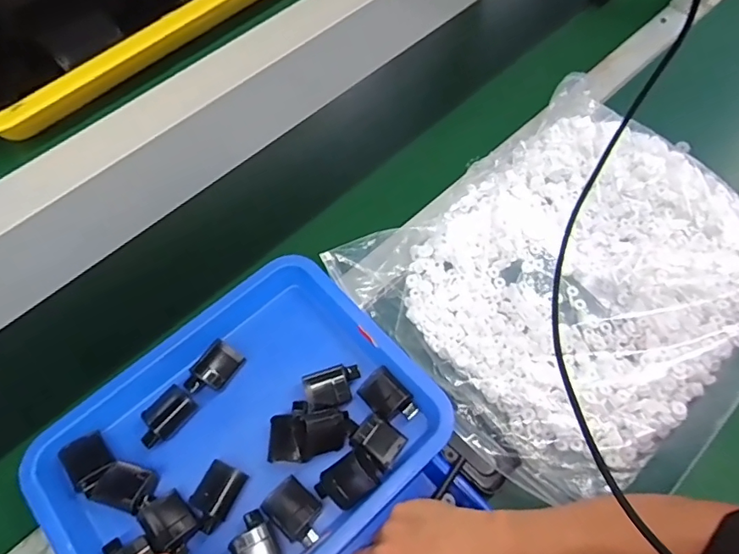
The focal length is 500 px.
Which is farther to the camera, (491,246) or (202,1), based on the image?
(491,246)

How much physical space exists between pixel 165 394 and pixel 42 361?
1.753 ft

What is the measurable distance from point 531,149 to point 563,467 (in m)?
0.391

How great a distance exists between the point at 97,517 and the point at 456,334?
0.385 metres

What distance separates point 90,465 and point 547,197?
57.5cm

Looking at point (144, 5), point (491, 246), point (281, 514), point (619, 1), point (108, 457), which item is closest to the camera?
point (144, 5)

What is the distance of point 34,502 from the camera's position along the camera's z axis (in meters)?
0.450

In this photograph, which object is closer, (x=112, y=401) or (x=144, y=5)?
(x=144, y=5)

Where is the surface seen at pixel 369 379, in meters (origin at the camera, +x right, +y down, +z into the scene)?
(0.001, 0.100, 0.490)

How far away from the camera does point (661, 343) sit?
51.4cm

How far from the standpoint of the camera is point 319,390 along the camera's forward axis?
488mm

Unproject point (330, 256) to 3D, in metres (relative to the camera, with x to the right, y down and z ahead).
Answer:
(-0.042, -0.023, 0.566)

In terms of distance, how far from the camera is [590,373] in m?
0.513

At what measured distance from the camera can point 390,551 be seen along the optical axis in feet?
1.264

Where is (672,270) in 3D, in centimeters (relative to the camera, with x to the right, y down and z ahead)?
(33.8, -0.7, 54.3)

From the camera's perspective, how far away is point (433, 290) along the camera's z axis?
57.1 cm

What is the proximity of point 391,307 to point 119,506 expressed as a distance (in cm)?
31.5

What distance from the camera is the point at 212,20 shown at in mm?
349

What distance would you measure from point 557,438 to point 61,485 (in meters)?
0.464

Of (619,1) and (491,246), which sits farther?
(619,1)

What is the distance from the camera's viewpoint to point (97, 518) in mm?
468

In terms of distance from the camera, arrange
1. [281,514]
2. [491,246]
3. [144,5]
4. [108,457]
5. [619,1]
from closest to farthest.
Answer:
[144,5] → [281,514] → [108,457] → [491,246] → [619,1]

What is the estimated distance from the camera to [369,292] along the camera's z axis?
0.561m
